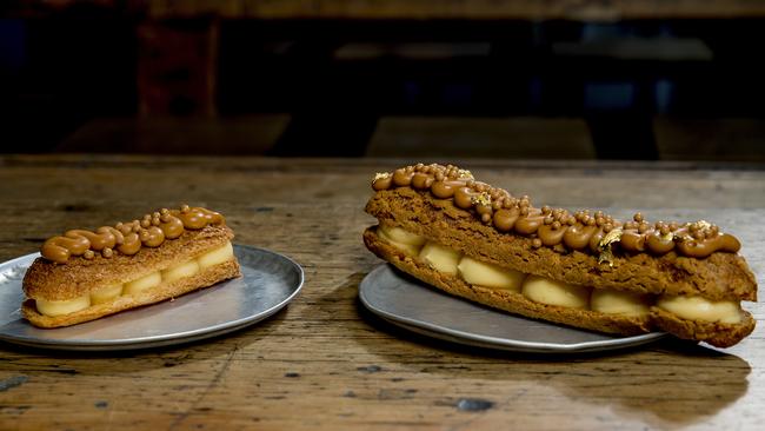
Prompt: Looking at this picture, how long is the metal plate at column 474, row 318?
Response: 17.6 cm

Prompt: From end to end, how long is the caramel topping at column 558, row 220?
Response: 20.8 cm

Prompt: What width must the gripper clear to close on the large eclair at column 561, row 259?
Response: 6.1 cm

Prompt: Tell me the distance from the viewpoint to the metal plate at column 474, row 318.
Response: 88.2 cm

